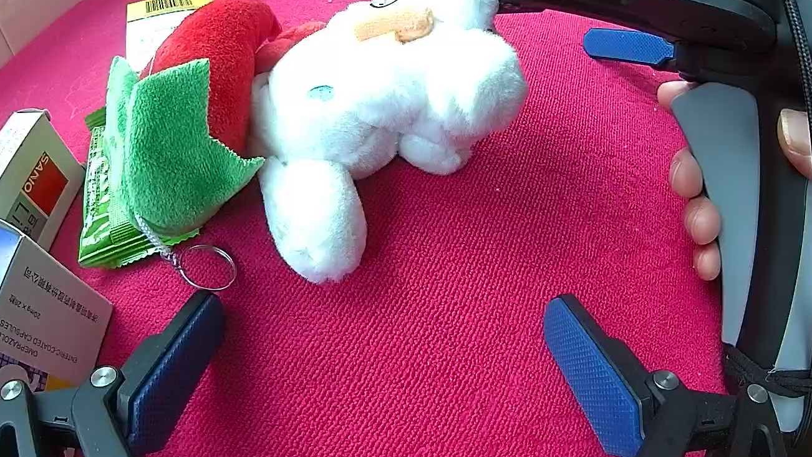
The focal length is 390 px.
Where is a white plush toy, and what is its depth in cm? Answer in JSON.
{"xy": [408, 74], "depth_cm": 9.7}
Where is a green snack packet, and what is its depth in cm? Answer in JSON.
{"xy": [110, 240], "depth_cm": 11.2}
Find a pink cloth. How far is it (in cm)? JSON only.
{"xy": [387, 432], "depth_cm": 9.0}
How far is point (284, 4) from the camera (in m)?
0.226
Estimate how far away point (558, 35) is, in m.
0.205
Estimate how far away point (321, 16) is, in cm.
21.3
